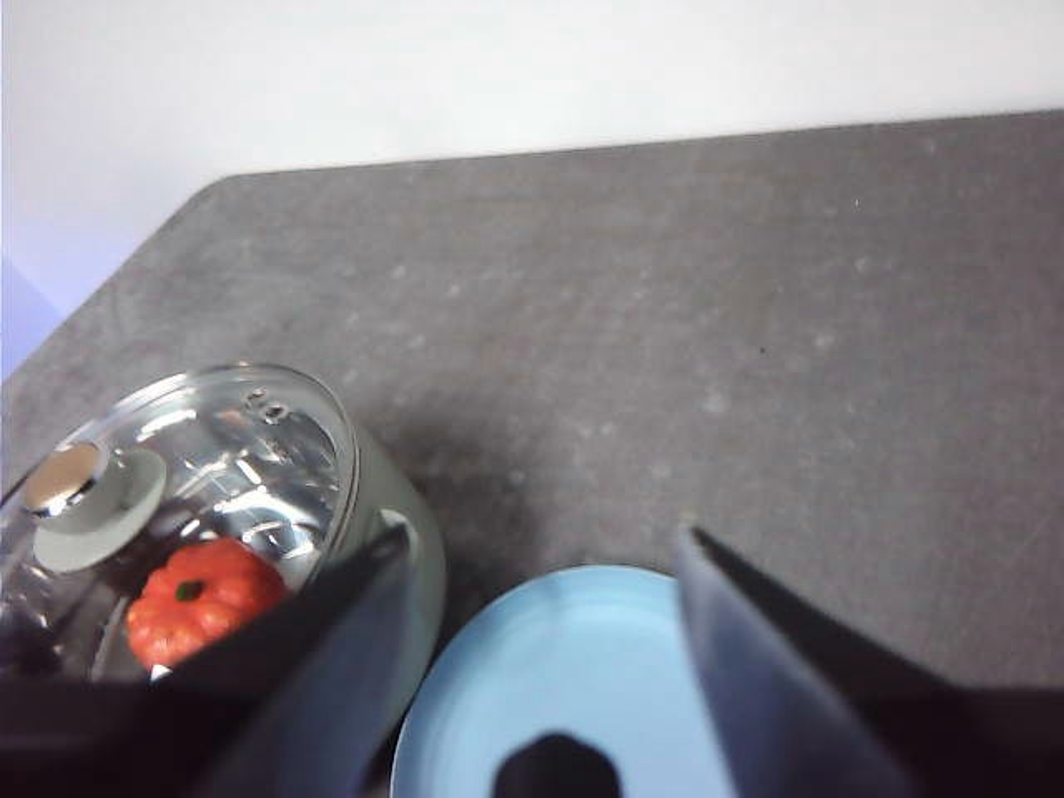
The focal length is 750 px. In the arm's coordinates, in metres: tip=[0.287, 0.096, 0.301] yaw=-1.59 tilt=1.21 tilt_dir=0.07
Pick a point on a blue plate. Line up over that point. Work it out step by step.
Blue plate: at (577, 655)
Where the gripper would land: below the image
Error right in the image: about -0.048 m
Error up in the image: about 0.129 m
Image right, in the arm's axes = (cos(yaw), sin(yaw)) = (cos(-1.59), sin(-1.59)) = (-0.019, -1.000)
Image up, in the arm's axes = (-sin(yaw), cos(yaw)) = (1.000, -0.019)
Move = error right * image right + error up * image up = -0.048 * (-0.019, -1.000) + 0.129 * (1.000, -0.019) = (0.130, 0.046) m
Target = tip + move = (0.287, 0.096) + (0.130, 0.046) = (0.417, 0.142) m
Length of the move = sqrt(0.130^2 + 0.046^2) = 0.138 m
Lined up before the move (within 0.02 m)? 0.138 >= 0.02, so no
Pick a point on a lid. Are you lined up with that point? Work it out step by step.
Lid: at (241, 449)
Where the gripper would land: below the image
Error right in the image: about -0.239 m
Error up in the image: about 0.241 m
Image right, in the arm's axes = (cos(yaw), sin(yaw)) = (cos(-1.59), sin(-1.59)) = (-0.019, -1.000)
Image up, in the arm's axes = (-sin(yaw), cos(yaw)) = (1.000, -0.019)
Move = error right * image right + error up * image up = -0.239 * (-0.019, -1.000) + 0.241 * (1.000, -0.019) = (0.246, 0.234) m
Target = tip + move = (0.287, 0.096) + (0.246, 0.234) = (0.533, 0.330) m
Length of the move = sqrt(0.246^2 + 0.234^2) = 0.340 m
Lined up (within 0.02 m)? 0.340 >= 0.02, so no
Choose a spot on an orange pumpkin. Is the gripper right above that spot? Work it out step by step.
Orange pumpkin: at (211, 586)
Where the gripper would land: below the image
Error right in the image: about -0.224 m
Error up in the image: about 0.142 m
Image right, in the arm's axes = (cos(yaw), sin(yaw)) = (cos(-1.59), sin(-1.59)) = (-0.019, -1.000)
Image up, in the arm's axes = (-sin(yaw), cos(yaw)) = (1.000, -0.019)
Move = error right * image right + error up * image up = -0.224 * (-0.019, -1.000) + 0.142 * (1.000, -0.019) = (0.146, 0.221) m
Target = tip + move = (0.287, 0.096) + (0.146, 0.221) = (0.433, 0.317) m
Length of the move = sqrt(0.146^2 + 0.221^2) = 0.265 m
Lined up (within 0.02 m)? 0.265 >= 0.02, so no
